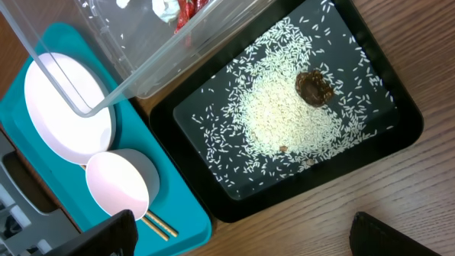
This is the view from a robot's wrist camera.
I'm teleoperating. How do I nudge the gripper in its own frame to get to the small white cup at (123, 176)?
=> It's 0.203 m left, 0.169 m down and 0.276 m forward.
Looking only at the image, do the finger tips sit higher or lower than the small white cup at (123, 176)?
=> The finger tips are lower in the image.
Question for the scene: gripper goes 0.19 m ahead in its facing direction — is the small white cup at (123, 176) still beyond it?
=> Yes
